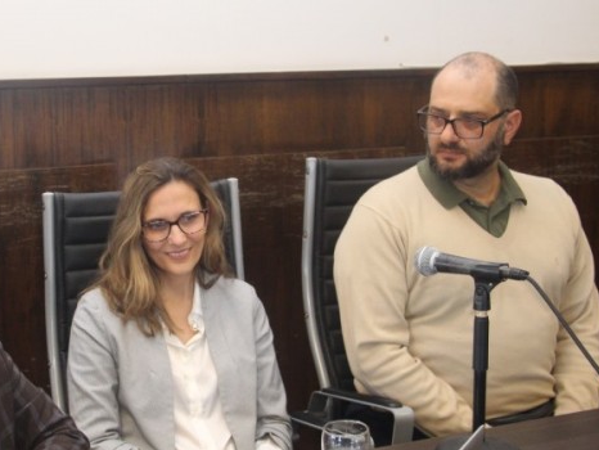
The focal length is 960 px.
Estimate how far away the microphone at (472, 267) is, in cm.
166.7
